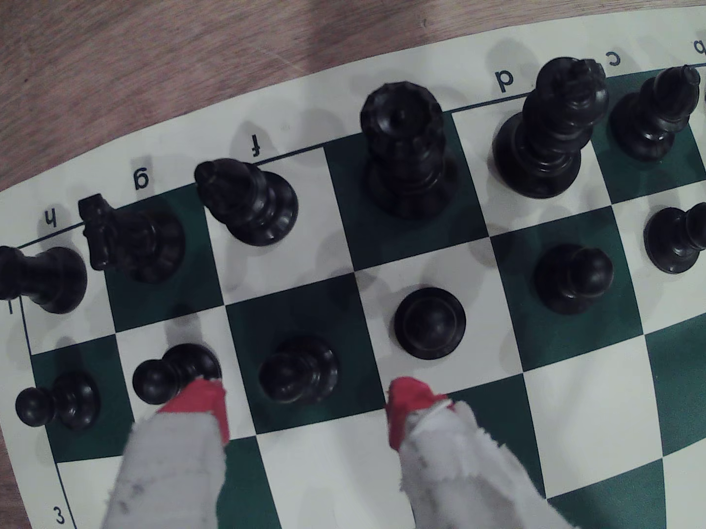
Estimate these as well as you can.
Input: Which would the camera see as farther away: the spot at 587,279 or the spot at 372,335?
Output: spot at 372,335
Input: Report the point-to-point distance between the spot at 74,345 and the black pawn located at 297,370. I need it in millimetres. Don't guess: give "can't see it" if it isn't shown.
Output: 84
